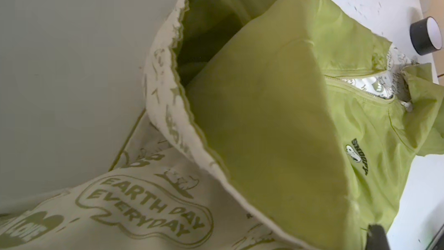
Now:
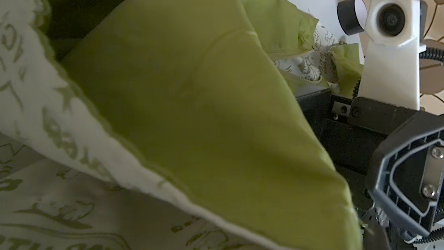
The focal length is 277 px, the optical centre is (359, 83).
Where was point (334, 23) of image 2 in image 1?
[407, 44]
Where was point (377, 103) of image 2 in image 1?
moved
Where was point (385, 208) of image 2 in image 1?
moved
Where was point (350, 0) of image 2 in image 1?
[423, 21]
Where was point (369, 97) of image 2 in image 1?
moved
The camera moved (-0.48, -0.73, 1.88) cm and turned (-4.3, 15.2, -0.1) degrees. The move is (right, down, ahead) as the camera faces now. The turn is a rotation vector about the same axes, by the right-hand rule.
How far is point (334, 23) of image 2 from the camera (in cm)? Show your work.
Match in image 1: (407, 44)
Lens distortion: small
With the camera's turn undone = (407, 44) rotated by (4.3, -15.2, 0.1) degrees = (333, 23)
Shift in x = 333 − 334 = -1 px, too small to triangulate
Depth ≈ 67.6 cm
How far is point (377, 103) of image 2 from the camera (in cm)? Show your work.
Match in image 1: it moved, so can't triangulate
Depth ≈ 19.4 cm
